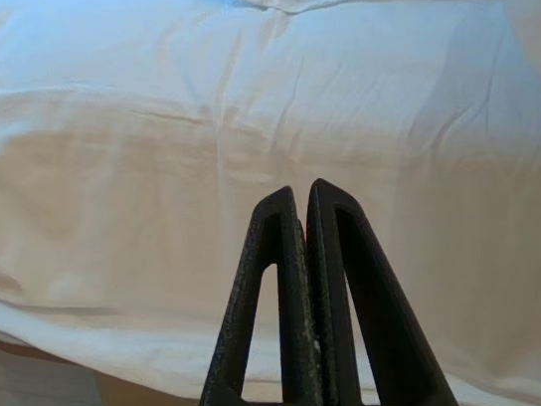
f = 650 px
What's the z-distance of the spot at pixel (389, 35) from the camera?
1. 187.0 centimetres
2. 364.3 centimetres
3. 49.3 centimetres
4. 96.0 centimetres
3
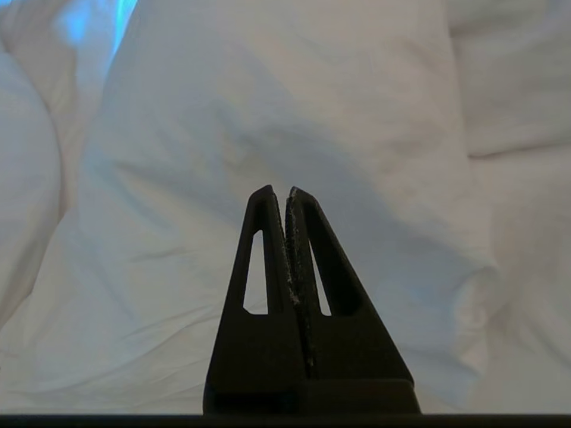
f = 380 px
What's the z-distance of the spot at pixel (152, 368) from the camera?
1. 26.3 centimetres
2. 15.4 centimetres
1
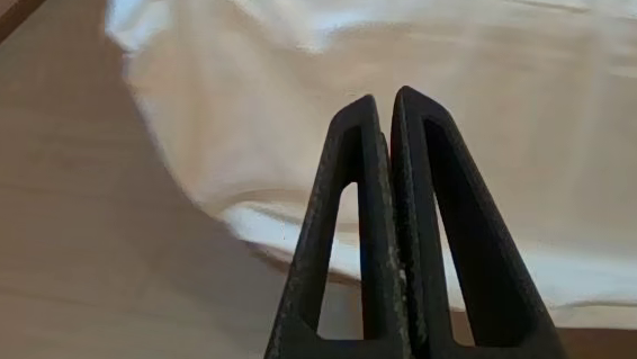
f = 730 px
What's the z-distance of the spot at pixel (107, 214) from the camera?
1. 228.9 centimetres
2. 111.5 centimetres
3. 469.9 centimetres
2
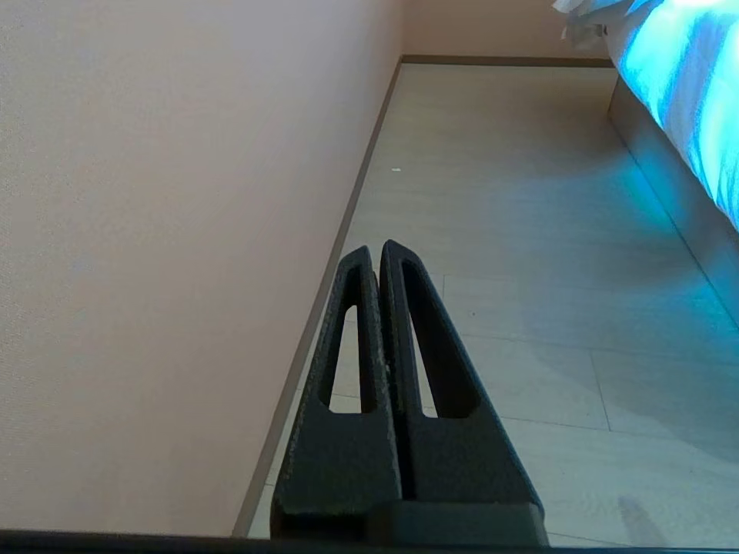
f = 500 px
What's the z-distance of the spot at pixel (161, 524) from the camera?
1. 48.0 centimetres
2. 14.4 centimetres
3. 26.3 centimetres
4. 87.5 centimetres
1
